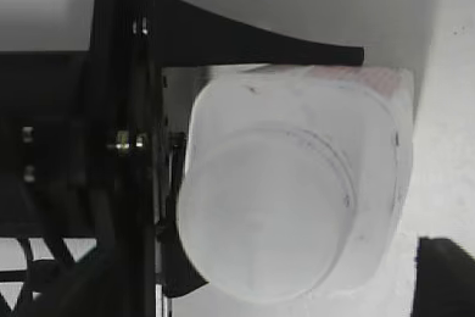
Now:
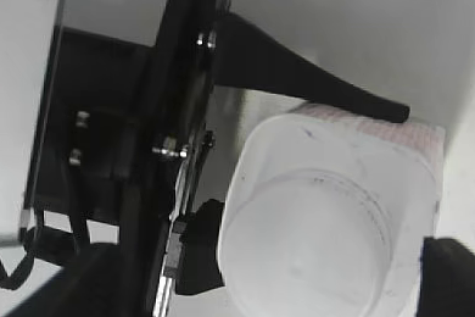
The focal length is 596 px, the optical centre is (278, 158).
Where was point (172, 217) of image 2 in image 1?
[154, 222]
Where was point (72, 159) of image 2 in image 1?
[27, 176]
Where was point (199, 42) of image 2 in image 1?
[134, 31]
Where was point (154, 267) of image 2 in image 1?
[146, 275]
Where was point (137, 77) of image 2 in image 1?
[76, 80]
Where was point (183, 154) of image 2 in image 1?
[139, 144]
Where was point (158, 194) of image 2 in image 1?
[130, 197]
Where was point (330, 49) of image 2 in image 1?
[281, 21]
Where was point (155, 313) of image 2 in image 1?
out of view
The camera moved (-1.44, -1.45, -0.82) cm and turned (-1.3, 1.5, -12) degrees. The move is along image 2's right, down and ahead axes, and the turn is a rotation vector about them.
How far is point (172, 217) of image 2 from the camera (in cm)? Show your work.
Match in image 1: (154, 222)
Lens distortion: small
With the camera's turn undone = (154, 222) rotated by (1.3, -1.5, 12) degrees = (129, 180)
Shift in x = 129 − 172 = -43 px
Pixels from centre = 129 − 278 = -149 px
Depth = (focal length × move right − pixels from centre × move ahead) ÷ shift = (596 × (-1.44) − (-149) × (-0.82)) ÷ (-43) = (-858.24 − 122.18) ÷ (-43) = -980.42 ÷ (-43) = 22.8 cm
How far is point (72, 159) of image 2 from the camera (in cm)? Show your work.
Match in image 1: (27, 176)
Lens distortion: small
With the camera's turn undone = (27, 176) rotated by (1.3, -1.5, 12) degrees = (12, 108)
Shift in x = 12 − 72 = -60 px
Pixels from centre = 12 − 278 = -266 px
Depth = (focal length × move right − pixels from centre × move ahead) ÷ shift = (596 × (-1.44) − (-266) × (-0.82)) ÷ (-60) = (-858.24 − 218.12) ÷ (-60) = -1076.36 ÷ (-60) = 17.9 cm
